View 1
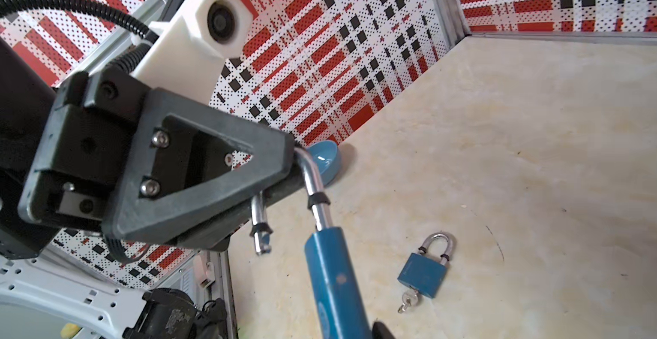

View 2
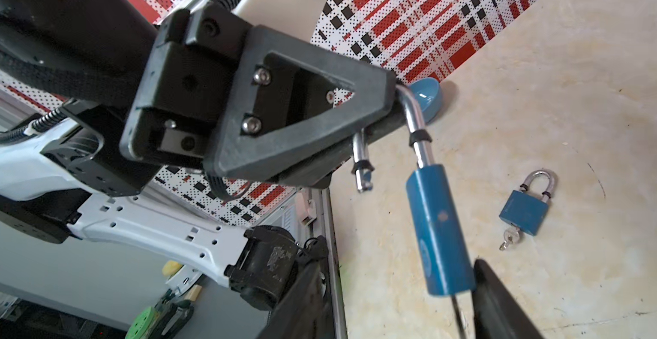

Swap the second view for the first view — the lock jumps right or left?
Left.
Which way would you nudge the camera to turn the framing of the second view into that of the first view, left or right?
Right.
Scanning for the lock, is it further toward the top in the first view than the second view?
No.
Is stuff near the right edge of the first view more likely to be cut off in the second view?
Yes.
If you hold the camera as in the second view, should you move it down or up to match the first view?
Up.
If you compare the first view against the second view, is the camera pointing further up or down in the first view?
Up.
